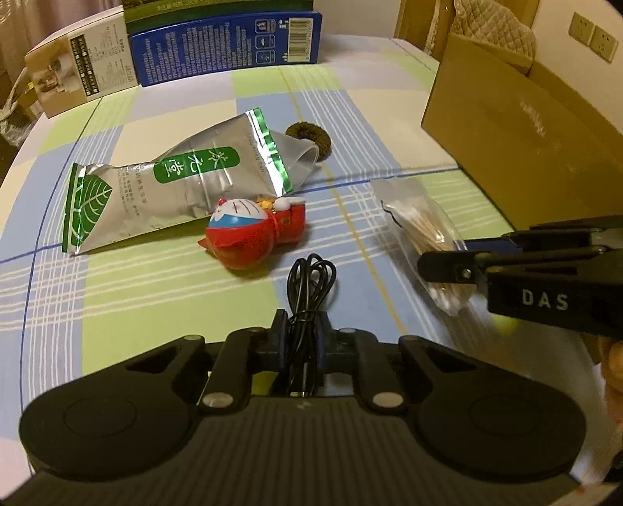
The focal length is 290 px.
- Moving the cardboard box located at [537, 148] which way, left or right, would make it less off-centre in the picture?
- left
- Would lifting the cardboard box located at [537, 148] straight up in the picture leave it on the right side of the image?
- yes
